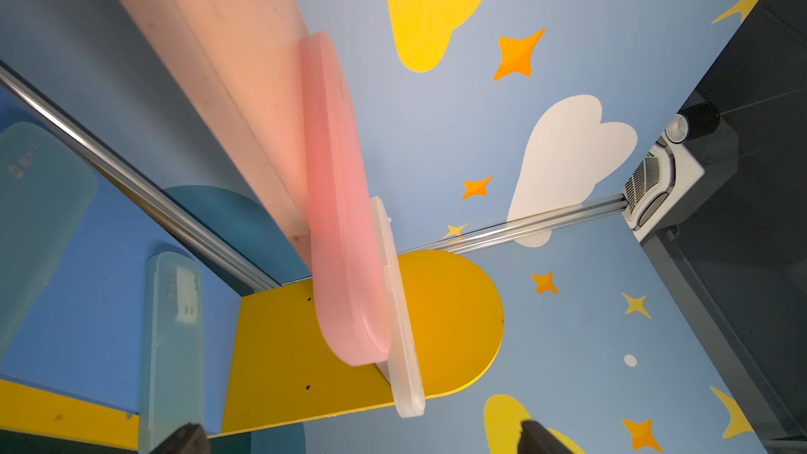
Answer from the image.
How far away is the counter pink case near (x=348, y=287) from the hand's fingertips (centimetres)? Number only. 5.1
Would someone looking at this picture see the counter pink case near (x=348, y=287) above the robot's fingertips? yes
